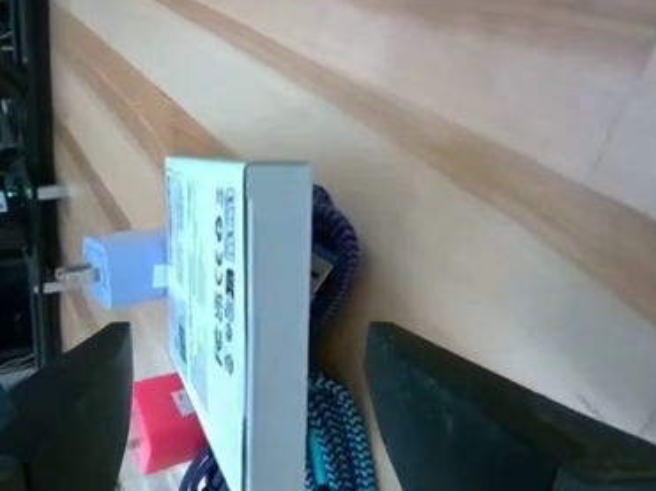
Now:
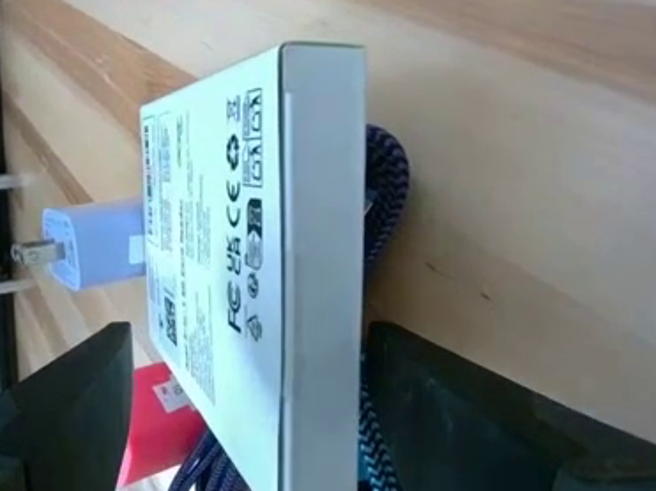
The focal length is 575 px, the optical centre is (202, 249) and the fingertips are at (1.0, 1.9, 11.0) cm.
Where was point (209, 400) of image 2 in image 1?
[205, 411]
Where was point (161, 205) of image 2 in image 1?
[177, 247]
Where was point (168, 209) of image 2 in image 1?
[181, 252]
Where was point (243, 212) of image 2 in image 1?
[224, 276]
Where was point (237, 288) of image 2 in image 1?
[220, 332]
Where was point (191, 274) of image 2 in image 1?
[194, 310]
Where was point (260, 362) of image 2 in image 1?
[232, 391]
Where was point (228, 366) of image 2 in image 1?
[215, 389]
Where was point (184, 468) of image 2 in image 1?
[195, 464]
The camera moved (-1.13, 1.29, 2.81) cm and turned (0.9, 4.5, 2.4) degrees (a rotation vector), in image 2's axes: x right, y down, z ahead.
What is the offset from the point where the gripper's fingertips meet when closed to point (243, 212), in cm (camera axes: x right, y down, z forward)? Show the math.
Same point in image 1: (224, 276)
Lens distortion: small
Corrected for the turn = (224, 276) rotated by (-0.9, -4.5, -2.4) degrees = (180, 285)
Parallax in y = 285 - 212 = 73 px
Pixels from centre = 285 - 249 = 36 px
Depth = (focal length * move down - pixels from centre * move ahead) / parallax = (575 * 1.29 - 36 * 2.81) / 73 = (741.75 - 101.16) / 73 = 640.59 / 73 = 8.8 cm
Right of the camera = (x - centre x) * depth / focal length = (243 - 202) * 8.8 / 575 = 0.6 cm
Down from the camera = (y - centre y) * depth / focal length = (212 - 249) * 8.8 / 575 = -0.6 cm
From the fingertips = (right, down, depth) - fingertips = (0.6, -0.6, 8.8) - (1.0, 1.9, 11.0) = (-0.4, -2.5, -2.2) cm
Between the fingers? no
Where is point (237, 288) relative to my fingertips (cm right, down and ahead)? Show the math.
Same point in image 1: (220, 332)
Lens distortion: small
Corrected for the turn = (220, 332) rotated by (-0.9, -4.5, -2.4) degrees = (178, 341)
Parallax in x = 178 - 237 = -59 px
Pixels from centre = 178 - 202 = -24 px
Depth = (focal length * move right - pixels from centre * move ahead) / parallax = (575 * (-1.13) - (-24) * 2.81) / (-59) = (-649.75 - (-67.44)) / (-59) = -582.31 / (-59) = 9.9 cm
Right of the camera = (x - centre x) * depth / focal length = (237 - 202) * 9.9 / 575 = 0.6 cm
Down from the camera = (y - centre y) * depth / focal length = (288 - 249) * 9.9 / 575 = 0.7 cm
From the fingertips = (right, down, depth) - fingertips = (0.6, 0.7, 9.9) - (1.0, 1.9, 11.0) = (-0.4, -1.2, -1.1) cm
Between the fingers? maybe
